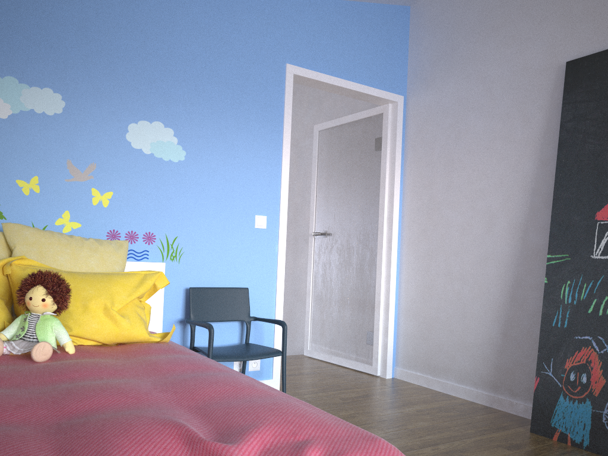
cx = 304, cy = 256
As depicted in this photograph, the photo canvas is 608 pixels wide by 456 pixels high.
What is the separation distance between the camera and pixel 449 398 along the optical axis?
11.2ft

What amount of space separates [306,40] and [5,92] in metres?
1.86

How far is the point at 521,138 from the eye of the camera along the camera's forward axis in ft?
10.4

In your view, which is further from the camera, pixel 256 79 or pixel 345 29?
pixel 345 29

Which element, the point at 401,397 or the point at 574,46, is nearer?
the point at 574,46

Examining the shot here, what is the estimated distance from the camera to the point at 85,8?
2.76m

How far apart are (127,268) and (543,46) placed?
2.68 metres

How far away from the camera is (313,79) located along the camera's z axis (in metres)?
3.53

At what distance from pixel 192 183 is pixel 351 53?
154 centimetres

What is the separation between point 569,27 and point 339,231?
7.13 feet

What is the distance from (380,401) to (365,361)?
84 cm

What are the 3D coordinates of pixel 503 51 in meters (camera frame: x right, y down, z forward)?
(1.24, -1.28, 3.29)

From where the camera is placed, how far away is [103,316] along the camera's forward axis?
2127 millimetres

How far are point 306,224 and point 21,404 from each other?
3917 millimetres

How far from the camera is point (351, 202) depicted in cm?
430

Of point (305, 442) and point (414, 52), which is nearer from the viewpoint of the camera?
point (305, 442)

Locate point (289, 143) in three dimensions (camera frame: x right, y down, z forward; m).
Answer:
(-0.09, -0.74, 3.43)

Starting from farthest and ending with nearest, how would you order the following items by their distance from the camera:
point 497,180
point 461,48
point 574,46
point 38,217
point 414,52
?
1. point 414,52
2. point 461,48
3. point 497,180
4. point 574,46
5. point 38,217

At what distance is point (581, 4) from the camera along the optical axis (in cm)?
287

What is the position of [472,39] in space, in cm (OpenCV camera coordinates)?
(112, -144, 349)

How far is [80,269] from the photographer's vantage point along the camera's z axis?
94.5 inches

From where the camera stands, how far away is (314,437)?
1.21 m

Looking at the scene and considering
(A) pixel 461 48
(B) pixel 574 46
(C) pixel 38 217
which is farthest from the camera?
(A) pixel 461 48
